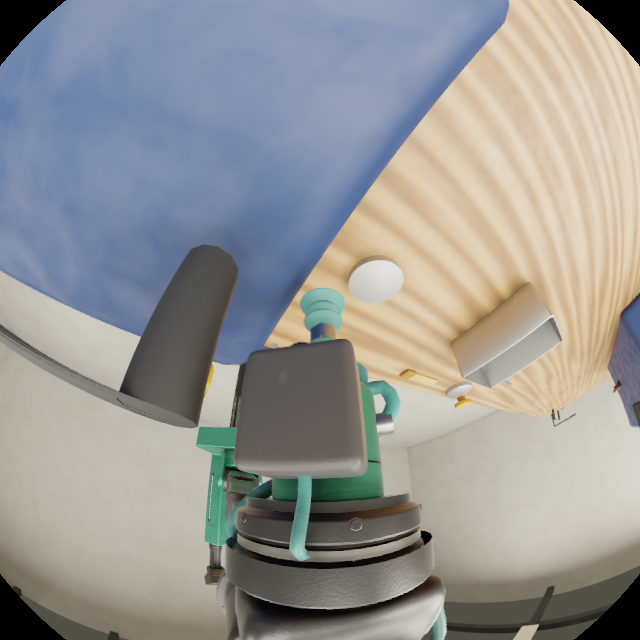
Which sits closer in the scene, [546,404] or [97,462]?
[546,404]

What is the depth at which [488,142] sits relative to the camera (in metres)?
0.19

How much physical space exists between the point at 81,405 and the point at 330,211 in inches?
180.49

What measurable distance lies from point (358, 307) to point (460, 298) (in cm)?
18.4

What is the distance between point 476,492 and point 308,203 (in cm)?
581.7

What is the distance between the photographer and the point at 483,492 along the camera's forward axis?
3.29 meters

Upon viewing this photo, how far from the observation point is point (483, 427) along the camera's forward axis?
157.55 inches

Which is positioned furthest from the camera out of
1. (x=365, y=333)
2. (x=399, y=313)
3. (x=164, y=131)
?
(x=365, y=333)

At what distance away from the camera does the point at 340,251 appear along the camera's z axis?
1.036ft

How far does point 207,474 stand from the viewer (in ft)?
9.97

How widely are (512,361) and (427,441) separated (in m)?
5.86

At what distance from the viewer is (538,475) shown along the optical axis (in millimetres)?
2504

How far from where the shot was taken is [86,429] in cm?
225.2

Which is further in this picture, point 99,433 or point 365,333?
point 99,433

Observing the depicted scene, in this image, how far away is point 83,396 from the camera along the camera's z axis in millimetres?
2476

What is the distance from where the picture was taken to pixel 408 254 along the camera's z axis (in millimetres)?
318

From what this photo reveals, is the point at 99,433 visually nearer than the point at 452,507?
Yes

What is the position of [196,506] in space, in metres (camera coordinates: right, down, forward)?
(-1.851, 2.795, 2.616)

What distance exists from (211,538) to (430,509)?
5651 millimetres

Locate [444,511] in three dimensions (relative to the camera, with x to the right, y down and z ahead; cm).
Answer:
(273.8, 421.2, 376.7)

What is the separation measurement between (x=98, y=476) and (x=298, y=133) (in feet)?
14.39

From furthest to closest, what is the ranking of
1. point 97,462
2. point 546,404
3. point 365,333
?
point 97,462
point 546,404
point 365,333

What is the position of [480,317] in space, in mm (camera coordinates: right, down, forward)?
(320, -5, 420)
